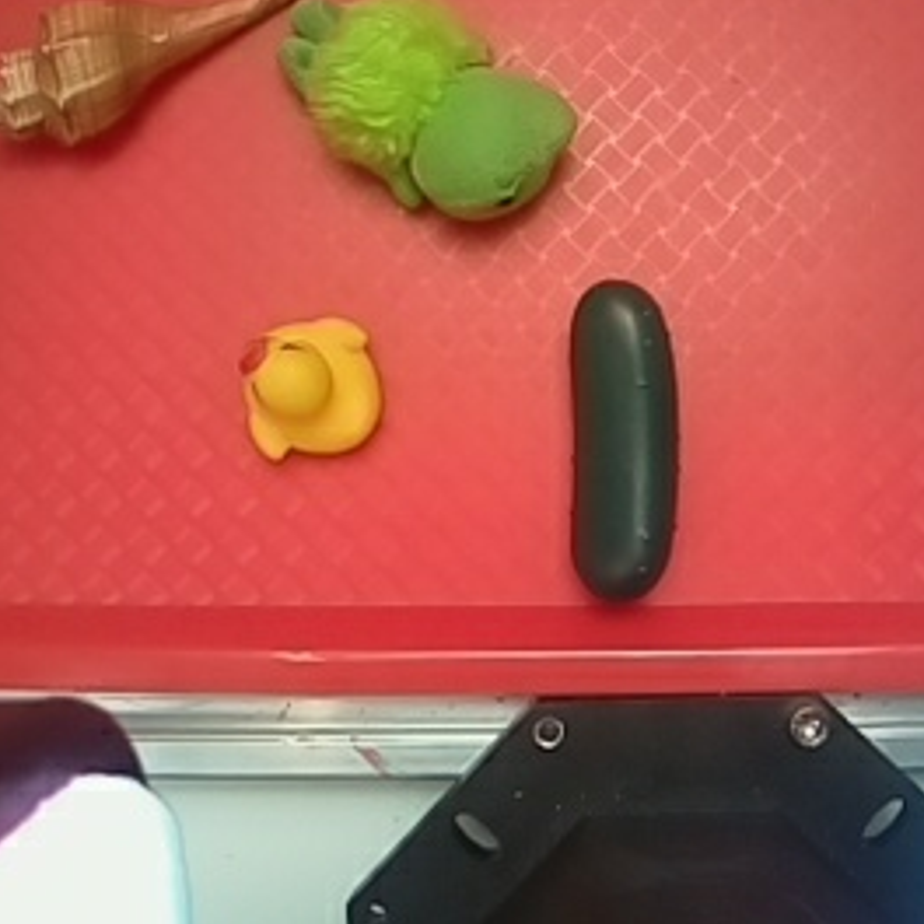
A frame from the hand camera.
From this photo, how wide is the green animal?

The green animal: about 3.9cm.

